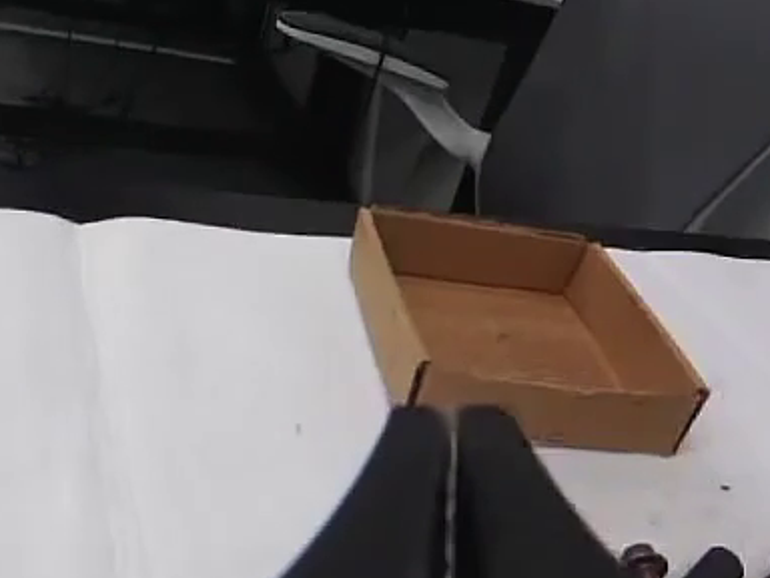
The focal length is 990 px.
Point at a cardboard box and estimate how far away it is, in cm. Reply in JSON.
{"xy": [522, 320], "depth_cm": 56.7}
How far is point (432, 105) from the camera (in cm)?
141.6
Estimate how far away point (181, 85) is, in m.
2.71
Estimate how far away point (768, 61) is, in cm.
102.0
